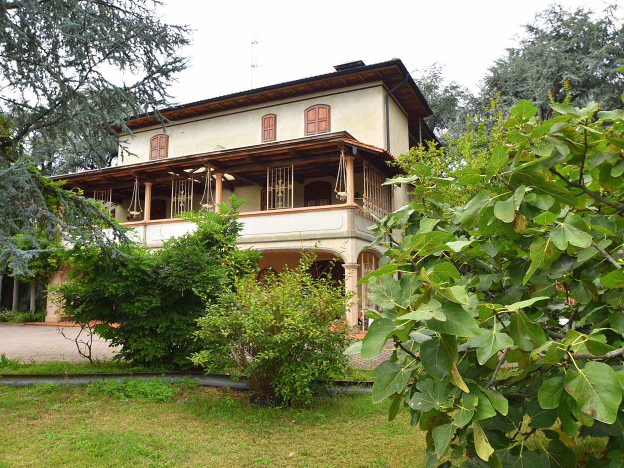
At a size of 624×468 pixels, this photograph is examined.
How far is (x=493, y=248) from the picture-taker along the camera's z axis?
2.06 m

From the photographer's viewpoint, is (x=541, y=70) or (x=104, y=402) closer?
(x=104, y=402)

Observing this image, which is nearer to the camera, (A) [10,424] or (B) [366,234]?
(A) [10,424]

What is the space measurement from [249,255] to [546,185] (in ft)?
20.1

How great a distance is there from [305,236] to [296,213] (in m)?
0.80

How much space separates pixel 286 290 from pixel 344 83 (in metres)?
12.6

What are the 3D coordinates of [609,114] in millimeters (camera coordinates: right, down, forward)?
(1407, -564, 2141)

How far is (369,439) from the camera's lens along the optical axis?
187 inches

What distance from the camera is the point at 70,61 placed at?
6511 millimetres

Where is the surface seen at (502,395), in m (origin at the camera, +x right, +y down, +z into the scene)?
(0.81, 0.69, 1.93)

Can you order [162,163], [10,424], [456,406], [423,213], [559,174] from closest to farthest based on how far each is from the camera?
[456,406]
[559,174]
[423,213]
[10,424]
[162,163]

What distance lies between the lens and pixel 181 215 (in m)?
8.61

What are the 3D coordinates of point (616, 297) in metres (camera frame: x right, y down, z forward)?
(1.29, 0.27, 1.91)

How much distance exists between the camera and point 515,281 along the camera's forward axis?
6.70ft

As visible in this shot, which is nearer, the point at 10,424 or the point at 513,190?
the point at 513,190

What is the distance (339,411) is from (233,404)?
1399 millimetres

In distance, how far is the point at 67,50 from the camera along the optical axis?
6574mm

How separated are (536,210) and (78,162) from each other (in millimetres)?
32391

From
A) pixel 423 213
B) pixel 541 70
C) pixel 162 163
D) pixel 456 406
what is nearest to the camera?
pixel 456 406

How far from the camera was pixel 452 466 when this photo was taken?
6.87 feet

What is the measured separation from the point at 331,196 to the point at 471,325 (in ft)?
51.6

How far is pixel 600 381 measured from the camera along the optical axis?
1.46 m

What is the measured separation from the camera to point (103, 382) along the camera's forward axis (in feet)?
22.3
